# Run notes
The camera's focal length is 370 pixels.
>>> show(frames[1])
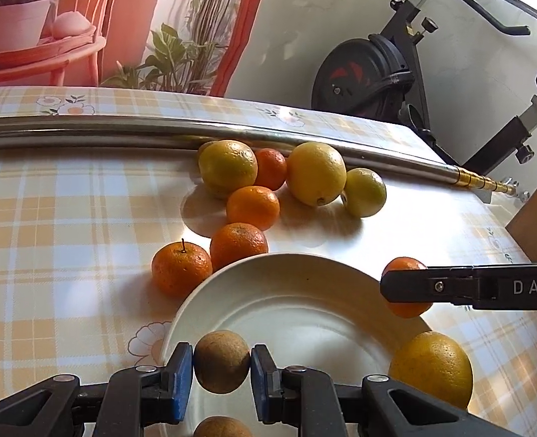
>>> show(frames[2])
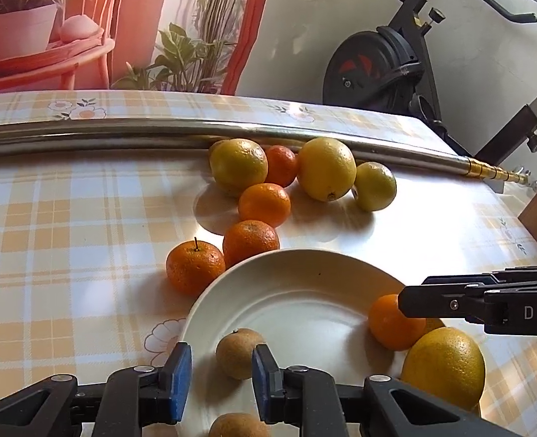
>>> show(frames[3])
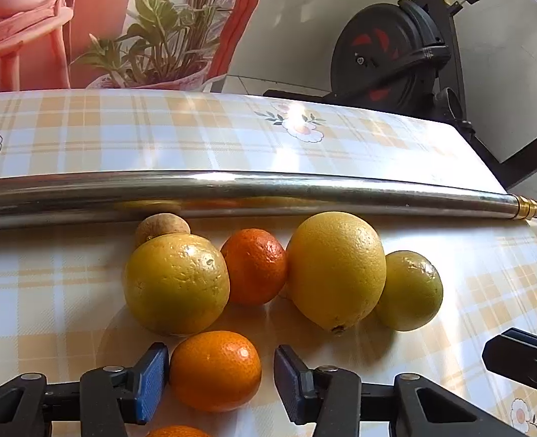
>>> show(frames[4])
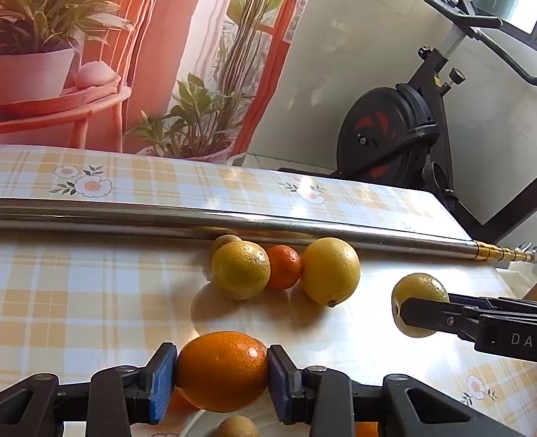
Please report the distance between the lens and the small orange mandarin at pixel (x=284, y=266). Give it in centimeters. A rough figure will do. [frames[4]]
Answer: 31 cm
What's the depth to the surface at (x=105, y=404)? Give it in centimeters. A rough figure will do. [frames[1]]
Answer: 7 cm
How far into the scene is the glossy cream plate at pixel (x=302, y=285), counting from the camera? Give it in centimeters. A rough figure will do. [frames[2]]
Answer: 24 cm
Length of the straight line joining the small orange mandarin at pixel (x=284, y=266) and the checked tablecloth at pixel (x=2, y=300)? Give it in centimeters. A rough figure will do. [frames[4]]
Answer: 22 cm
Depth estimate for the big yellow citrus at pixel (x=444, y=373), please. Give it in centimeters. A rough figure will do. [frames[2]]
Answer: 18 cm
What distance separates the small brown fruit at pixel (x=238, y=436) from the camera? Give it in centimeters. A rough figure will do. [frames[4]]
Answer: 18 cm
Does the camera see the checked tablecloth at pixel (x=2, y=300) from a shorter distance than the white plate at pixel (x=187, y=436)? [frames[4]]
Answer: no
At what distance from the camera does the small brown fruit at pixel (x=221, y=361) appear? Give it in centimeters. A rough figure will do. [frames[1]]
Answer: 13 cm
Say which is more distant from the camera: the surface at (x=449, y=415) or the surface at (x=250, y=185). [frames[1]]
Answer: the surface at (x=250, y=185)
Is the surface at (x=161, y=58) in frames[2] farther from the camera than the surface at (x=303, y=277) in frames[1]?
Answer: yes
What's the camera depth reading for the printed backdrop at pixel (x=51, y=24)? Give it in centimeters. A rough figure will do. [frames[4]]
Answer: 44 cm
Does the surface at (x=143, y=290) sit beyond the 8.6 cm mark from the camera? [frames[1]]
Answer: yes
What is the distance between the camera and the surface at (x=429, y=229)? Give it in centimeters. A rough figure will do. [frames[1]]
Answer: 40 cm
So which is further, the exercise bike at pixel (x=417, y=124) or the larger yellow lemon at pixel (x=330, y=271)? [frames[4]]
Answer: the exercise bike
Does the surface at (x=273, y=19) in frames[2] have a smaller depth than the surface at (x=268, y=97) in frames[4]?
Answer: no
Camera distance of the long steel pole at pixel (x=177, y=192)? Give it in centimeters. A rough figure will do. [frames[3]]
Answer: 19 cm
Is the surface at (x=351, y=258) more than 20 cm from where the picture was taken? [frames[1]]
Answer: yes
